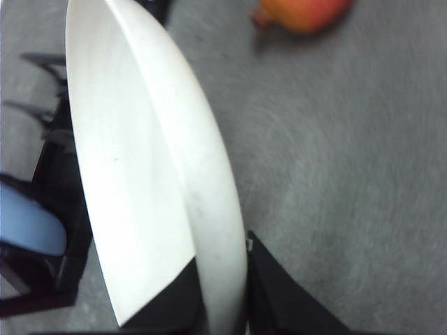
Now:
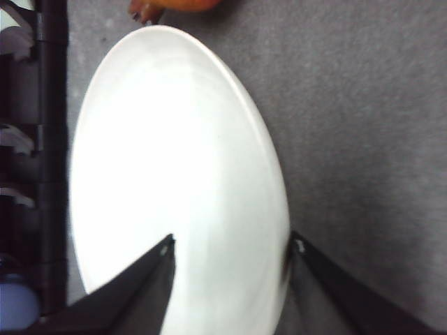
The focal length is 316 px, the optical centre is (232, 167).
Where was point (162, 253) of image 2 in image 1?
on the gripper
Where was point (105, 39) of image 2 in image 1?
[202, 40]
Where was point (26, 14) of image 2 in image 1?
[141, 1]
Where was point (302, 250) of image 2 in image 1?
on the gripper
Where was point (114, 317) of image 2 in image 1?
on the gripper
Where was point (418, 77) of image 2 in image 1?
out of view
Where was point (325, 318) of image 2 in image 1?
on the gripper
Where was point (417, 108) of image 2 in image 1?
out of view
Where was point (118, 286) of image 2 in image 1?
on the gripper
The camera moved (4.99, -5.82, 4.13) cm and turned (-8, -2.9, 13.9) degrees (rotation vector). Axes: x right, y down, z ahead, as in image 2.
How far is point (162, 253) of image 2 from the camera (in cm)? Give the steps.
Match in image 1: it moves with the camera, so can't triangulate
Depth by eye ≈ 10.6 cm
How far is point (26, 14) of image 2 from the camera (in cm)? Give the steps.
Match in image 1: (141, 1)
Lens distortion: small
Corrected for the turn = (141, 1) rotated by (8, 2.9, -13.9) degrees = (106, -28)
Disparity in x = 106 − 26 = 80 px
Pixels from centre = 106 − 232 = -126 px
Depth = (focal length × move right − pixels from centre × move ahead) / disparity = (316 × 4.99 − (-126) × 4.13) / 80 = (1576.84 − (-520.38)) / 80 = 2097.22 / 80 = 26.2 cm
